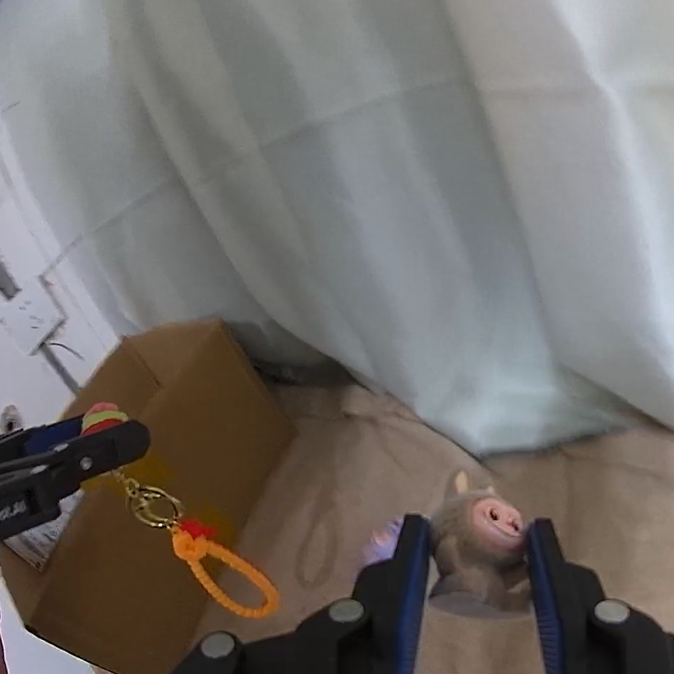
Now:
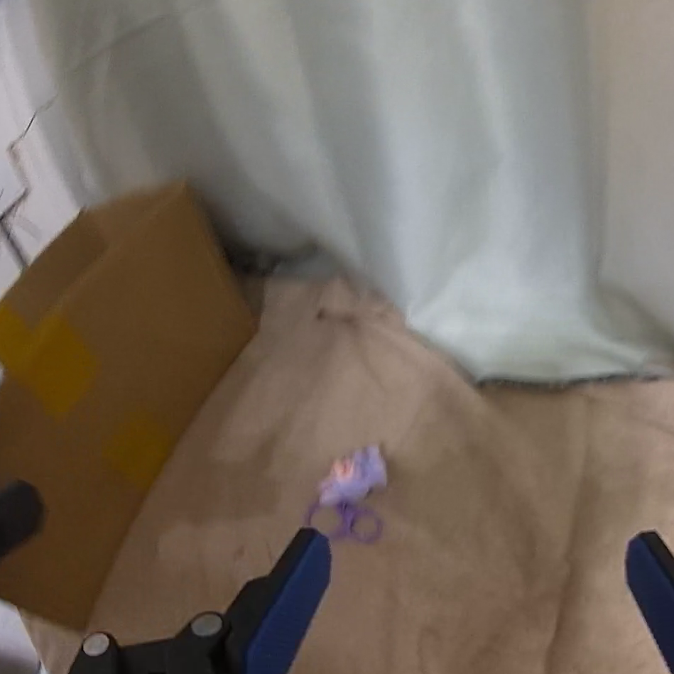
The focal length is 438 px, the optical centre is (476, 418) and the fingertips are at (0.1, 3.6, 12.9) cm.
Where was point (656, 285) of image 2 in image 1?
[589, 364]
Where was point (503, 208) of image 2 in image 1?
[474, 312]
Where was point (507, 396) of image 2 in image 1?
[503, 463]
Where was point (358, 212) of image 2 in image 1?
[362, 332]
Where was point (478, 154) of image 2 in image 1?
[445, 271]
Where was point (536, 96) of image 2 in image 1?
[477, 223]
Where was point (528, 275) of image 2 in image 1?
[506, 365]
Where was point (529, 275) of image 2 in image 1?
[506, 365]
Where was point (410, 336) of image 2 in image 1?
[420, 426]
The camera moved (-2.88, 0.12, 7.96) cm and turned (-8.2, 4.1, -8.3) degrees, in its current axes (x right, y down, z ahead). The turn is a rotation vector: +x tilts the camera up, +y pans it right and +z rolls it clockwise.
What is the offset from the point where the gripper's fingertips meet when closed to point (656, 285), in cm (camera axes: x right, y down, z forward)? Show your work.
In image 1: (589, 364)
Lens distortion: too large to triangulate
Depth ≈ 22.2 cm
Right of the camera ≈ 10.1 cm
Down from the camera ≈ -7.4 cm
From the fingertips = (right, down, depth) - fingertips = (10.1, -7.4, 22.2) - (0.1, 3.6, 12.9) = (10.0, -11.0, 9.3) cm
If I closed now, would that point be between the fingertips? no
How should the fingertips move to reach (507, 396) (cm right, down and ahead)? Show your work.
In image 1: (503, 463)
Lens distortion: small
Corrected for the turn = (503, 463) rotated by (8.2, -4.1, 8.3) degrees = (469, 401)
Shift in x = 469 - 507 = -38 px
Pixels from centre = 469 - 476 = -7 px
Depth = (focal length · move right - pixels from centre · move ahead) / shift = (438 · (-2.88) - (-7) · 7.96) / (-38) = (-1261.44 - (-55.72)) / (-38) = -1205.72 / (-38) = 31.7 cm
Right of the camera = (x - centre x) · depth / focal length = (507 - 476) · 31.7 / 438 = 2.2 cm
Down from the camera = (y - centre y) · depth / focal length = (396 - 418) · 31.7 / 438 = -1.6 cm
From the fingertips = (right, down, depth) - fingertips = (2.2, -1.6, 31.7) - (0.1, 3.6, 12.9) = (2.1, -5.2, 18.8) cm
If I closed now, would that point be between the fingertips? no
